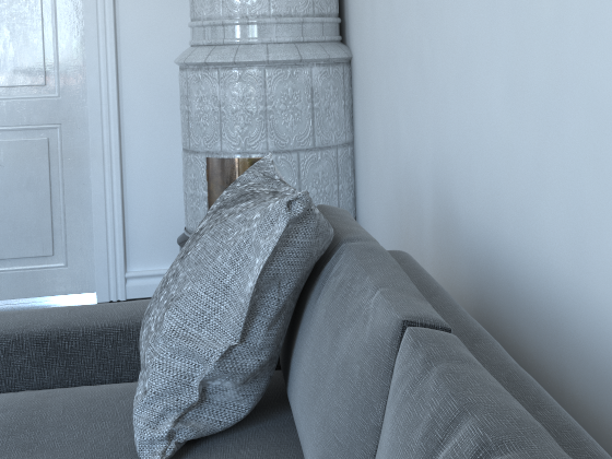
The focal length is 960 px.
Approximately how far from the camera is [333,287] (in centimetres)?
168

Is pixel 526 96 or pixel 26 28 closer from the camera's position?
pixel 526 96

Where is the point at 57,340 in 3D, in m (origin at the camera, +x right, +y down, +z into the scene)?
(-0.53, 0.23, 2.21)

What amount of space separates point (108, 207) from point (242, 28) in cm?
111

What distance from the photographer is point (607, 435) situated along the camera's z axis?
1.52 metres

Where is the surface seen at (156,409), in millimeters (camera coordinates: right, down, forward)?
(-250, 299, 1742)

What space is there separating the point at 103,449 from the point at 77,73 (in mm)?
2716

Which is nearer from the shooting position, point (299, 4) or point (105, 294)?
point (299, 4)

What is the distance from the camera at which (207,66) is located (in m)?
3.65

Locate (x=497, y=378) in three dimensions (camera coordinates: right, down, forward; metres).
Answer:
(0.27, 0.21, 1.39)

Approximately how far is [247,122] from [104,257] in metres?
1.07

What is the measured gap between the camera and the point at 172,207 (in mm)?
4339

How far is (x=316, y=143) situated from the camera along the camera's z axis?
3.68 meters

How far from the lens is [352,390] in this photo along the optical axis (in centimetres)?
140

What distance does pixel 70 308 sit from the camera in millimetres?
2352

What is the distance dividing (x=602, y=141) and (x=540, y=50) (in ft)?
0.97

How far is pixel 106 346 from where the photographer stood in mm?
2220

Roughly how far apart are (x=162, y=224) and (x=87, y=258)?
35 cm

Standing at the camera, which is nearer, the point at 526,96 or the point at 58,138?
the point at 526,96

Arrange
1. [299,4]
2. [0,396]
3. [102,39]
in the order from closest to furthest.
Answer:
1. [0,396]
2. [299,4]
3. [102,39]

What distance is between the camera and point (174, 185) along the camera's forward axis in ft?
14.2

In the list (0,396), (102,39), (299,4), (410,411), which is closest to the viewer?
(410,411)

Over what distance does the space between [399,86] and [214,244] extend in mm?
1271
